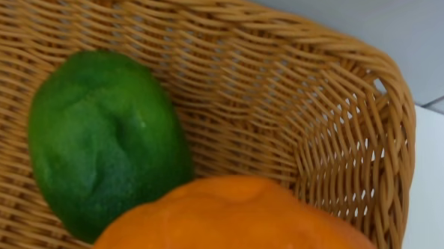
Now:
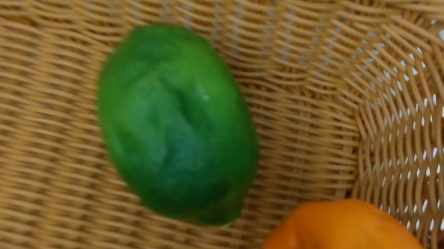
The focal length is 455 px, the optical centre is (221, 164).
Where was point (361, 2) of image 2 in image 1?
[302, 48]
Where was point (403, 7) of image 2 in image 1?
[340, 56]
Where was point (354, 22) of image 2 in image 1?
[295, 66]
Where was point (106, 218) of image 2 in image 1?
[29, 242]
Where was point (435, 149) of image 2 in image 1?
[364, 191]
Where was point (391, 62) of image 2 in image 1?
[328, 105]
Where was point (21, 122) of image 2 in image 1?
out of view
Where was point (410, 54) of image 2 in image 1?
[346, 99]
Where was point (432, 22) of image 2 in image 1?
[367, 71]
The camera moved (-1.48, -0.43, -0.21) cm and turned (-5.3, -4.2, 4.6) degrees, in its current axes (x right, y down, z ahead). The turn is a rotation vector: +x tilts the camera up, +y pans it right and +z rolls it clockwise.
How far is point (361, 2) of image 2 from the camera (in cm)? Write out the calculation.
Same point in image 1: (302, 48)
Lens distortion: small
Corrected for the turn = (302, 48) rotated by (5.3, 4.2, -4.6) degrees = (328, -8)
Shift in x = 328 - 361 = -33 px
Pixels from centre = 328 - 221 = 107 px
Depth = (focal length * move right - pixels from centre * move ahead) / shift = (455 * (-1.48) - 107 * (-0.21)) / (-33) = (-673.4 - (-22.47)) / (-33) = -650.93 / (-33) = 19.7 cm
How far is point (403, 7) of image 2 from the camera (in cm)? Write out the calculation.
Same point in image 1: (340, 56)
Lens distortion: small
Corrected for the turn = (340, 56) rotated by (5.3, 4.2, -4.6) degrees = (369, -4)
Shift in x = 369 - 403 = -34 px
Pixels from centre = 369 - 221 = 148 px
Depth = (focal length * move right - pixels from centre * move ahead) / shift = (455 * (-1.48) - 148 * (-0.21)) / (-34) = (-673.4 - (-31.08)) / (-34) = -642.32 / (-34) = 18.9 cm
